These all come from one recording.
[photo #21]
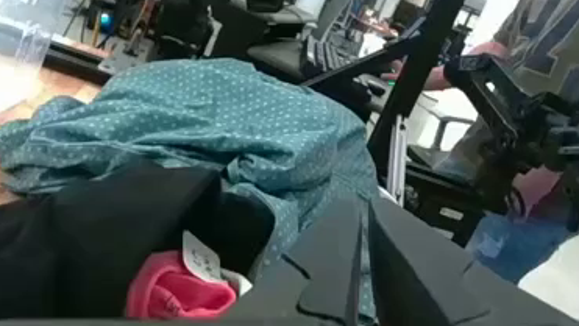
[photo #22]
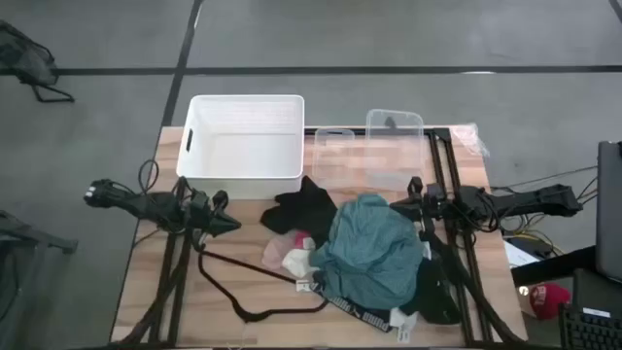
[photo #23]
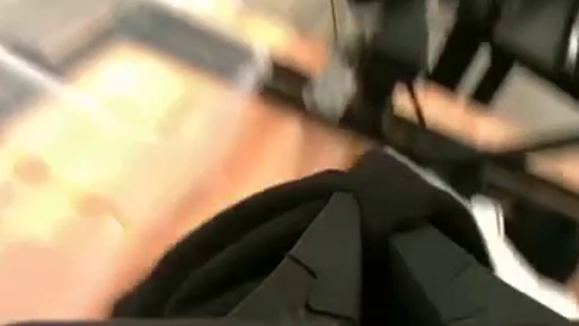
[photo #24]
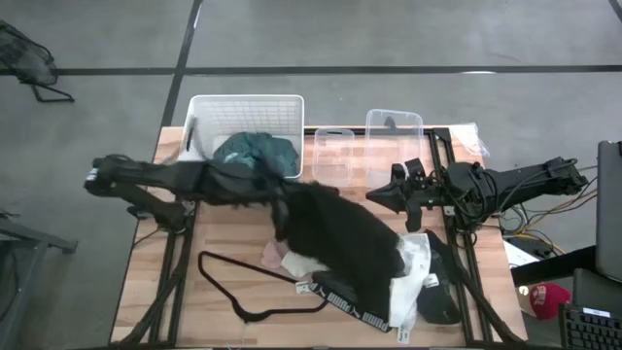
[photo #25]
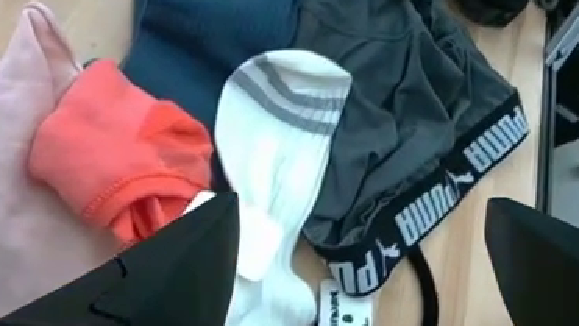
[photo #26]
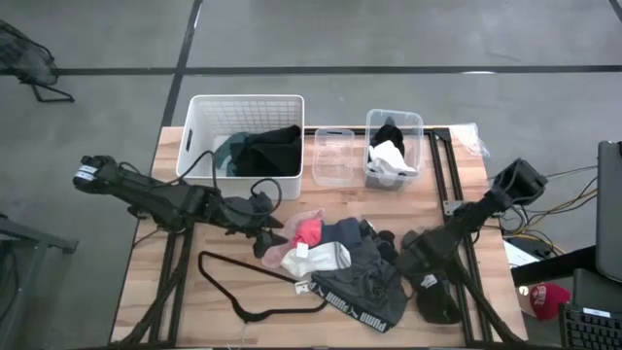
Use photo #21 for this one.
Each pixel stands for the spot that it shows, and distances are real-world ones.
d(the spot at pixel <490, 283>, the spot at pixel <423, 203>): 88 cm
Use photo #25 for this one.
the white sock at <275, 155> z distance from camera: 32 cm
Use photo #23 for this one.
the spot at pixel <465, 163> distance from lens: 67 cm
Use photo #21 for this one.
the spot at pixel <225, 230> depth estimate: 34 cm
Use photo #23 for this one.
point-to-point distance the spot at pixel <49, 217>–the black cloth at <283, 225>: 47 cm
